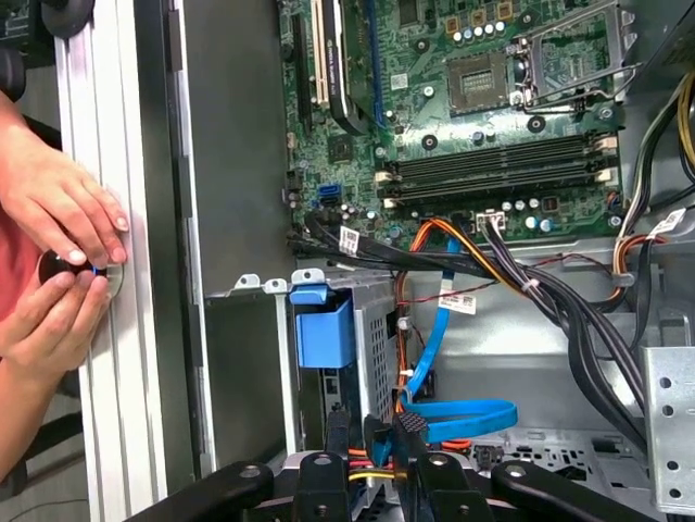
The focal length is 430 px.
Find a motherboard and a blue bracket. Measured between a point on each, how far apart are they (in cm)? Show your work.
Motherboard: at (478, 109), depth ≈ 31.3 cm
Blue bracket: at (324, 332), depth ≈ 20.7 cm
Gap across the image ≈ 18.1 cm
Depth gap = 31.3 - 20.7 = 10.6 cm
Straight-line distance = √(gap across the image² + depth gap²) = √(18.1² + 10.6²) = 21.0 cm
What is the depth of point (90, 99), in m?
0.47
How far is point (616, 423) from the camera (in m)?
0.19
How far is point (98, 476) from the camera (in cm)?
47.4
